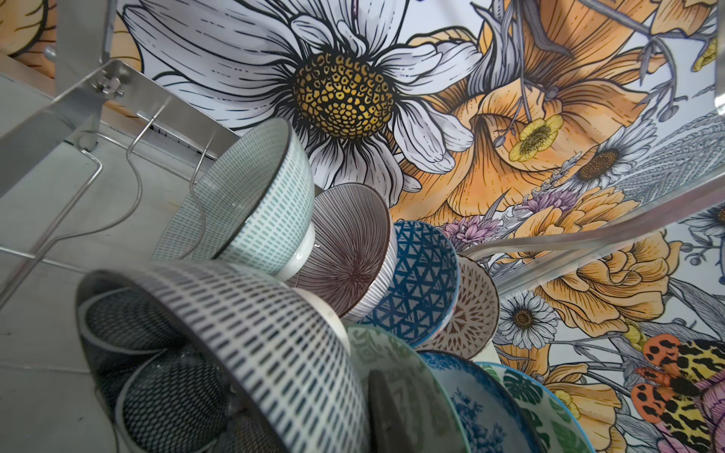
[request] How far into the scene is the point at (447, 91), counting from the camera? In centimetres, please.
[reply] I'd say 26.9 cm.
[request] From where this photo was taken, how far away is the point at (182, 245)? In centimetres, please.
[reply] Roughly 16.2 cm.
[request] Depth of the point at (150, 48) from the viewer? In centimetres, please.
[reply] 21.0 cm or so.
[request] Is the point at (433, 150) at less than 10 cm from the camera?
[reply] no
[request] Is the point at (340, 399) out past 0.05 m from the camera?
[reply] yes
